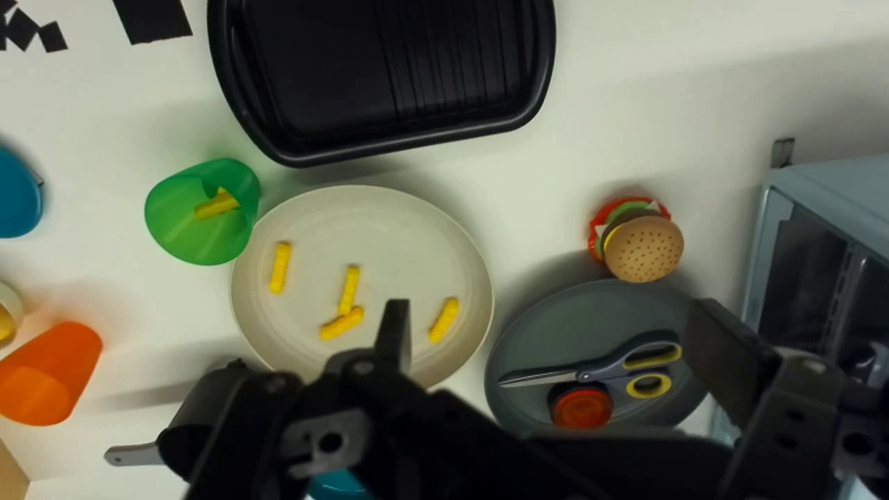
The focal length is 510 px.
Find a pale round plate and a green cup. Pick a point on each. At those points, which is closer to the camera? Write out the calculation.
Pale round plate: pixel (368, 219), depth ≈ 47.2 cm
Green cup: pixel (202, 239), depth ≈ 42.8 cm
Comparison: 42.8 < 47.2
Closer to the camera: green cup
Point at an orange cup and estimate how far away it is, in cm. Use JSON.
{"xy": [48, 376], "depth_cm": 45.2}
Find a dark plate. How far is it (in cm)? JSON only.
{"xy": [542, 333], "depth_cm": 54.5}
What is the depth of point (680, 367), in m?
0.562
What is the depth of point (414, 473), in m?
0.097
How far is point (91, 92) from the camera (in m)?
0.413
